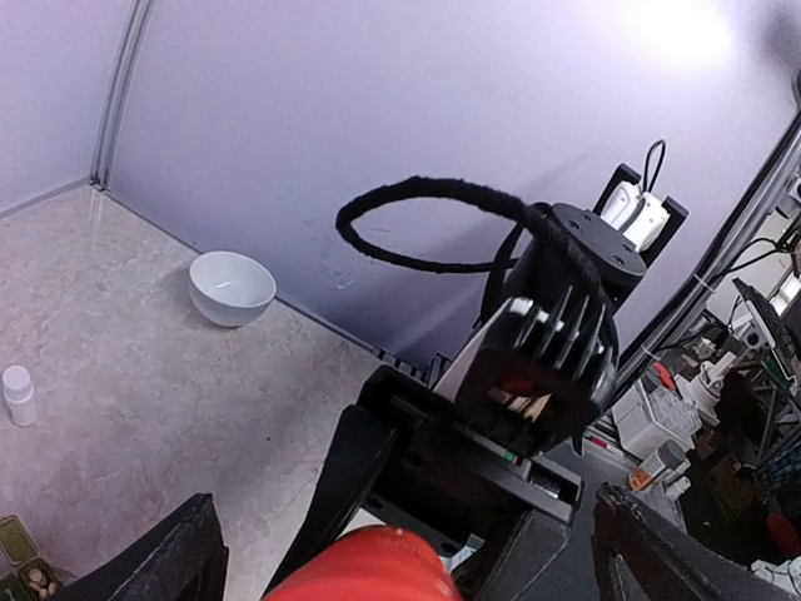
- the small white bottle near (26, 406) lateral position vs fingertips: left: 13.8 in
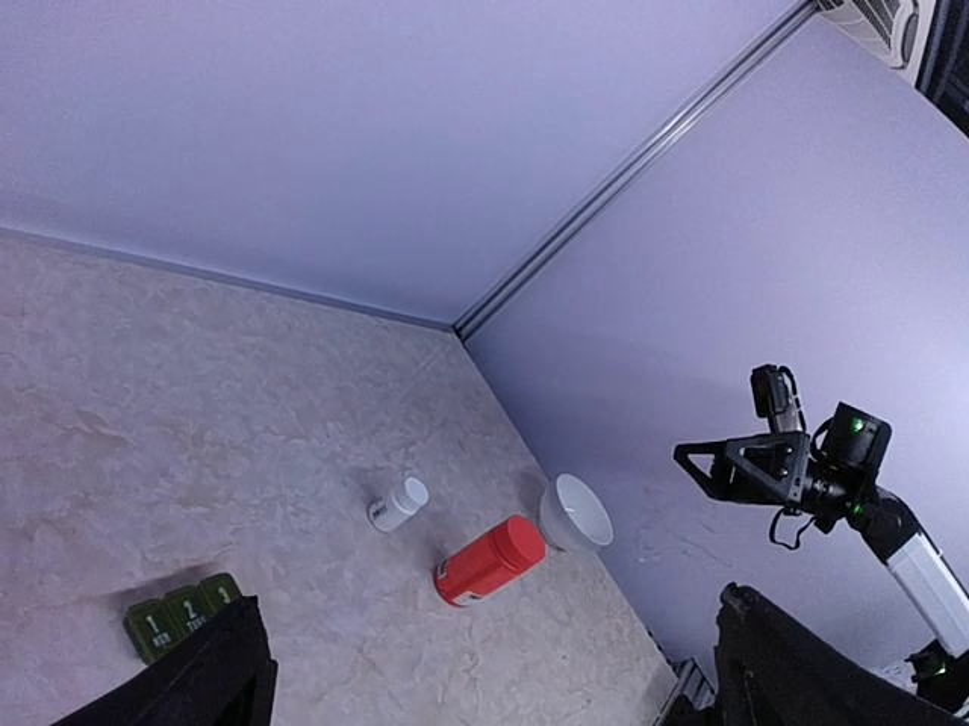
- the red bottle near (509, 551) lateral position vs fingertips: right: 0.8 in
